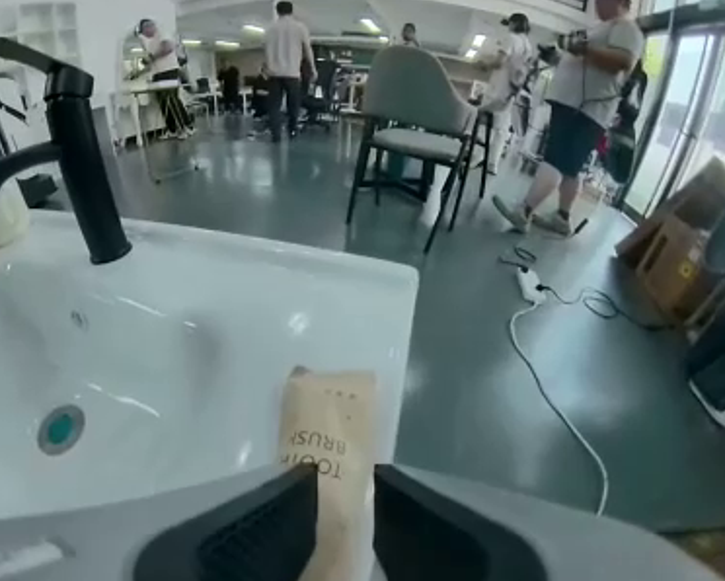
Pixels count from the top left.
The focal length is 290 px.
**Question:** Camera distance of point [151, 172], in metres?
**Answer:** Estimated at 2.110 m.

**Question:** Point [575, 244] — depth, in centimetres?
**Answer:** The depth is 182.1 cm.

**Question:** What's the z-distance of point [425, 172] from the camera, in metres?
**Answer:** About 1.809 m from the camera.

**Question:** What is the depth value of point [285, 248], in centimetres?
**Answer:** Close to 26.1 cm.

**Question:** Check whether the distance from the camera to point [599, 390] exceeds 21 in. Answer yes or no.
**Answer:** Yes

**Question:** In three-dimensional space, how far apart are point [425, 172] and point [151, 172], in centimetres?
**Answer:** approx 222.2 cm

